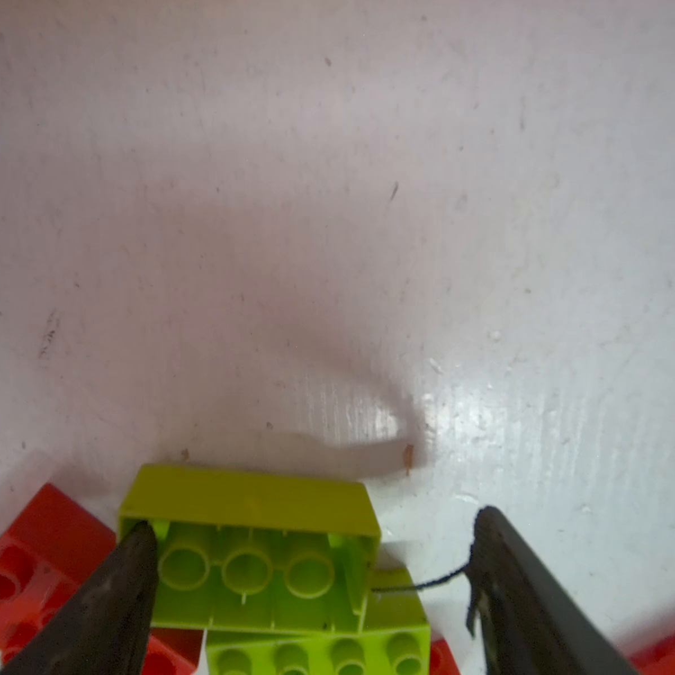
real length of the green brick at (270,544): 5.2 centimetres
